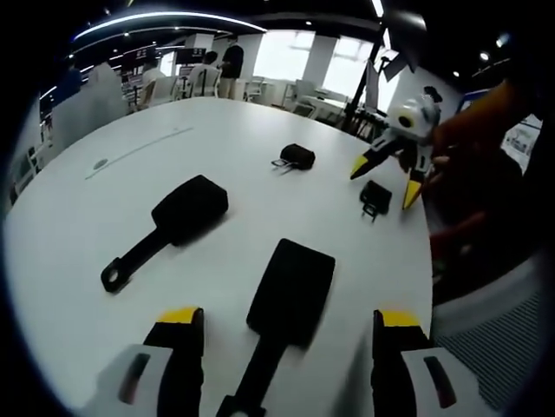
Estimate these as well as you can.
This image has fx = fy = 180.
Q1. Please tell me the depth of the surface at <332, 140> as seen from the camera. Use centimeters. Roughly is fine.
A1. 47 cm

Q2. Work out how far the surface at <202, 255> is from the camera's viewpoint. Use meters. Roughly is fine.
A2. 0.15 m

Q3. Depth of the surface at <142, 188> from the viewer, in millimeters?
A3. 193 mm

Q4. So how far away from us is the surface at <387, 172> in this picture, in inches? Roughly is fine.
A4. 16 in

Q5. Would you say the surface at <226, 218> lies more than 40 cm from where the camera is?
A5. no

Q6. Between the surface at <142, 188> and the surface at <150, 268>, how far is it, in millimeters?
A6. 134 mm

